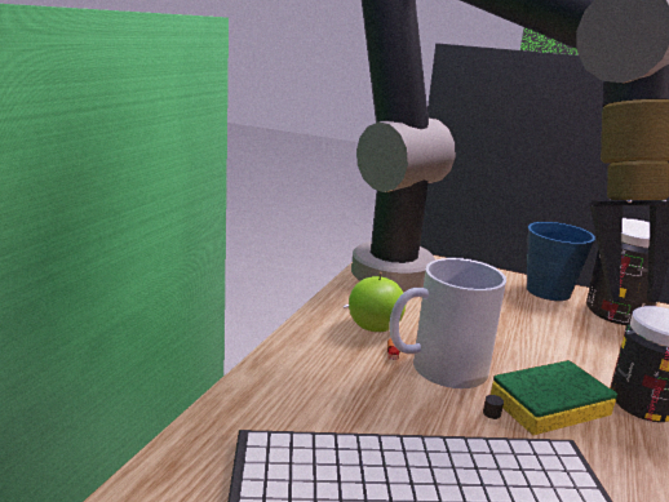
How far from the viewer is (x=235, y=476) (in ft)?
1.551

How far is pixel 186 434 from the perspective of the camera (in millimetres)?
536

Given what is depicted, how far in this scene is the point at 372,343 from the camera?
0.710 m

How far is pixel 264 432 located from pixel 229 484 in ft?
0.179

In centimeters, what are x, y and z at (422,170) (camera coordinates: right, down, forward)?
(11.8, -10.7, 80.4)

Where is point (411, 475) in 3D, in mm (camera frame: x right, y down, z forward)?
(61, 180, 486)

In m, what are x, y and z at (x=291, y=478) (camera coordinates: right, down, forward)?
(-0.034, 0.178, 0.476)

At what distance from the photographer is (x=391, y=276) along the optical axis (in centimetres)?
83.9

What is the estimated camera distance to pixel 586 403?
58.4 centimetres

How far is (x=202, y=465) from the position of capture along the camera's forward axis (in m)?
0.502

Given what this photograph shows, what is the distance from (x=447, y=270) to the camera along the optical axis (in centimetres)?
67.2

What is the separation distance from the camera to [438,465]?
0.498 meters

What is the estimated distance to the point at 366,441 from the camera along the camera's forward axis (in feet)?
1.701
